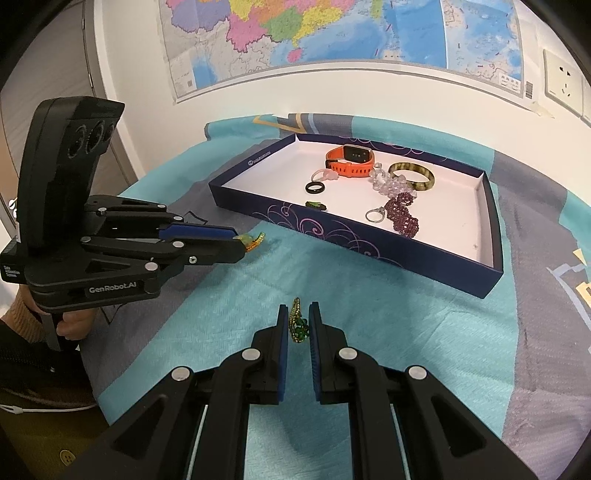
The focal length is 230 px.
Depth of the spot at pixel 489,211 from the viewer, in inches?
6.5
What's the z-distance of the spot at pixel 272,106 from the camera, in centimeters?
42.9
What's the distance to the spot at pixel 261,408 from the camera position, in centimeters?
10.8
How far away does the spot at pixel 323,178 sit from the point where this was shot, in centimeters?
26.5
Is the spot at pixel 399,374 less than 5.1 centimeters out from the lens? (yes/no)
No
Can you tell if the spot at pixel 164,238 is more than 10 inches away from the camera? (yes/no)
No
